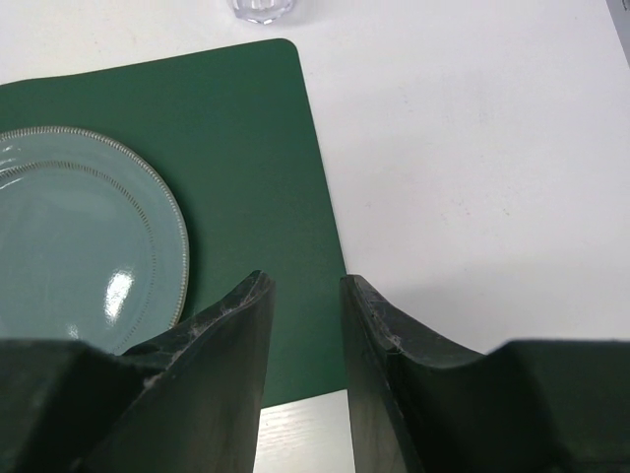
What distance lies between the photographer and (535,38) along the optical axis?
0.348m

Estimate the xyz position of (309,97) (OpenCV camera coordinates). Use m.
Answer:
(-0.003, -0.117, 0.331)

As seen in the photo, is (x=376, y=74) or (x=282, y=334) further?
(x=376, y=74)

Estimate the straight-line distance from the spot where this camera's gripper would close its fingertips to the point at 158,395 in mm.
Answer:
102

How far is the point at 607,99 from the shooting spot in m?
0.342

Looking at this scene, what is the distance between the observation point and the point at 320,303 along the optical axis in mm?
304

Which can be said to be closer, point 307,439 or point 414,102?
point 307,439

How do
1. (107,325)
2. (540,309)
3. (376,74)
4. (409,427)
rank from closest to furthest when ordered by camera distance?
(409,427) < (107,325) < (540,309) < (376,74)

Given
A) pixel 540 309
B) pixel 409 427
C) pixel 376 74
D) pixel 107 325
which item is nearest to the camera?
pixel 409 427

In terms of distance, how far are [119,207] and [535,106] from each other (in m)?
0.360

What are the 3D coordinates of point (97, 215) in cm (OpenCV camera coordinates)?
(-16.8, -1.4, 30.0)

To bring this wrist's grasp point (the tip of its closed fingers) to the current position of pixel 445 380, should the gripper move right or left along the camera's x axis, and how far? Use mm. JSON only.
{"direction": "right", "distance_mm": 18}

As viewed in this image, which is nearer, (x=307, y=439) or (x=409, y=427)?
(x=409, y=427)

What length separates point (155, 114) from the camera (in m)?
0.322

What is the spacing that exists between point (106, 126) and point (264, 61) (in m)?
0.143

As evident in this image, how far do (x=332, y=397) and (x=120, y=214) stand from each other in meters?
0.216

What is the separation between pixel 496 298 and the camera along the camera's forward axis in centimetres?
31.1

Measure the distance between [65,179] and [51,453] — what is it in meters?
0.328

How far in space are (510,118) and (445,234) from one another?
0.395 feet

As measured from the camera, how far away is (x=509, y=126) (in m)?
0.334

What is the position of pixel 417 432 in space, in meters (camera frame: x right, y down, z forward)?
(0.016, 0.030, 0.058)

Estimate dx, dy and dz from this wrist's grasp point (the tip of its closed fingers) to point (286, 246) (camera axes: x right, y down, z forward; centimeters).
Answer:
(-1.8, -0.8, 16.0)

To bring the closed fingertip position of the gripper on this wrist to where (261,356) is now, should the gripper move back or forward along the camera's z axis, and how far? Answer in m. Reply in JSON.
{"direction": "back", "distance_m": 0.025}

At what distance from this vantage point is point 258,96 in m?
0.328

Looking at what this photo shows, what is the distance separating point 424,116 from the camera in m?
0.332

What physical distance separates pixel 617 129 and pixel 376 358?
15.24 inches

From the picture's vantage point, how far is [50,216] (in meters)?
0.299
